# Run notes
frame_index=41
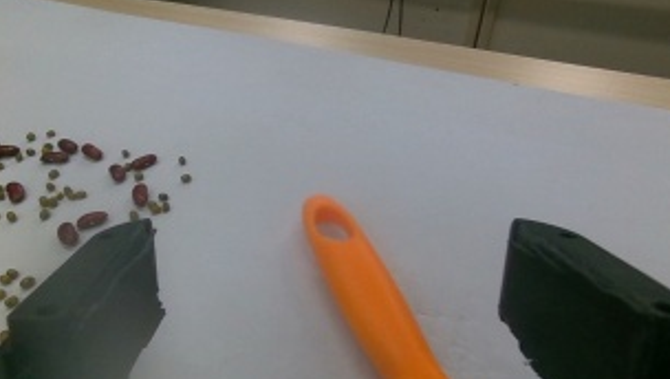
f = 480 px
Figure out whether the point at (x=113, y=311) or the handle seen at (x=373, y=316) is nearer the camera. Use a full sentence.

Looking at the handle seen at (x=373, y=316) and the point at (x=113, y=311), the camera sits closer to the point at (x=113, y=311).

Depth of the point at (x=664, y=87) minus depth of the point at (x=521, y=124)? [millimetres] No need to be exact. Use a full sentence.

Depth-wise, the point at (x=664, y=87) exceeds the point at (x=521, y=124) by 87 mm.

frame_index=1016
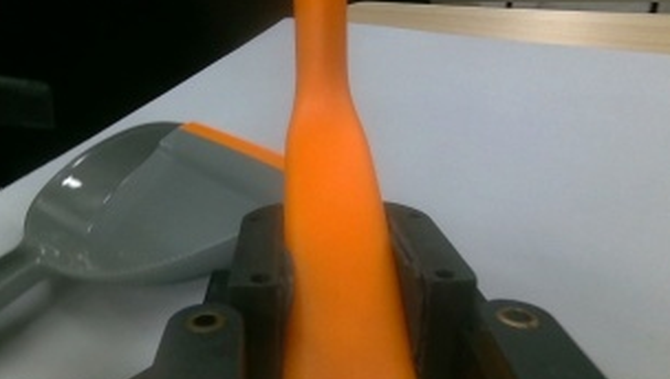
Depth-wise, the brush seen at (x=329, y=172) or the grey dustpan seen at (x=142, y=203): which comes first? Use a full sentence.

Looking at the brush seen at (x=329, y=172) and the grey dustpan seen at (x=142, y=203), what sits nearer the lens is the brush.

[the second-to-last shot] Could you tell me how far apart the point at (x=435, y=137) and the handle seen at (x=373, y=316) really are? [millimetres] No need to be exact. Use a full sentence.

The distance of the point at (x=435, y=137) from the handle seen at (x=373, y=316) is about 147 mm.

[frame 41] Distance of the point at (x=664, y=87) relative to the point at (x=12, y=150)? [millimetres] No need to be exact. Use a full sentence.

A straight line from the point at (x=12, y=150) to the point at (x=664, y=87) would be 460 mm long.

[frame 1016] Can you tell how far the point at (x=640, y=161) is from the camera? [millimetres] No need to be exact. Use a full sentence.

The z-distance from the camera to the point at (x=640, y=161) is 240 mm.

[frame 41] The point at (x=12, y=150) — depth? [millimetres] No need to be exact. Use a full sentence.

Relative to the camera, the point at (x=12, y=150) sits at a depth of 264 mm.

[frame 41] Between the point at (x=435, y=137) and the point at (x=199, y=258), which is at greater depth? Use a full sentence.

Of the point at (x=435, y=137) and the point at (x=199, y=258), the more remote from the camera is the point at (x=435, y=137).

